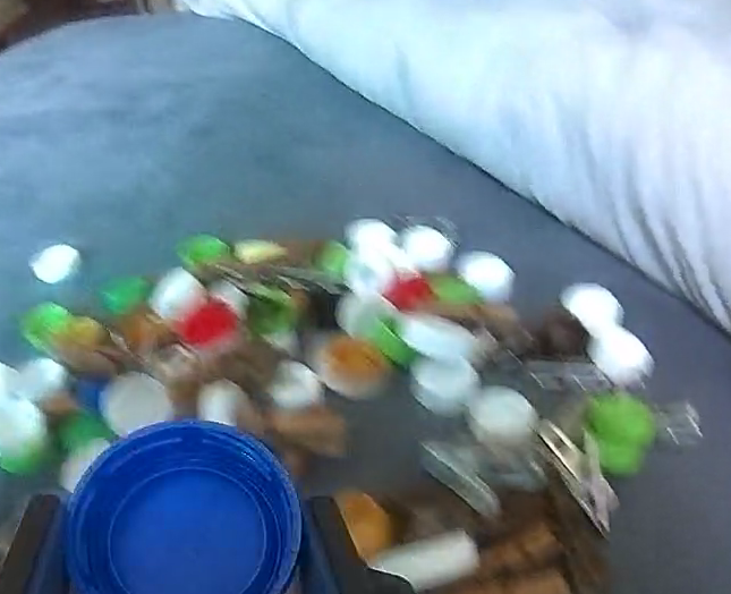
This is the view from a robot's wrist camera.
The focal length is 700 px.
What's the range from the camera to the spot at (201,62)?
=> 91.1 centimeters
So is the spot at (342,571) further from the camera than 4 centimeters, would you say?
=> Yes
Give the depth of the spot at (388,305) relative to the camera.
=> 39.4 centimeters
